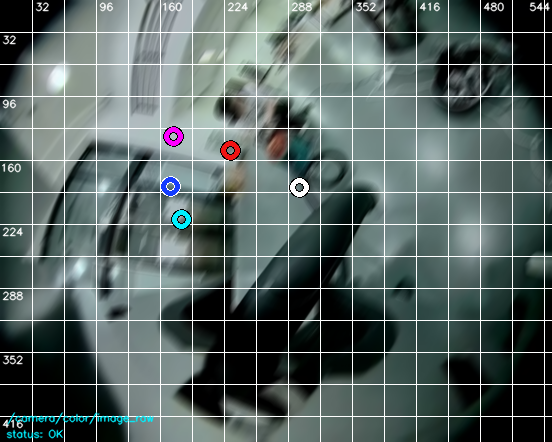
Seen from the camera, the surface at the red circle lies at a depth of 3.4 metres.
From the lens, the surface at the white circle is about 1.3 metres away.
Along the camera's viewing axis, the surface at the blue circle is 2.5 metres out.
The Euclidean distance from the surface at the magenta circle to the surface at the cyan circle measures 2.2 metres.
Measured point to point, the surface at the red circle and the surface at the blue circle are 1.9 metres apart.
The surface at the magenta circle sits 2.6 metres from the camera.
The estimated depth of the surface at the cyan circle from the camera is 2.4 metres.
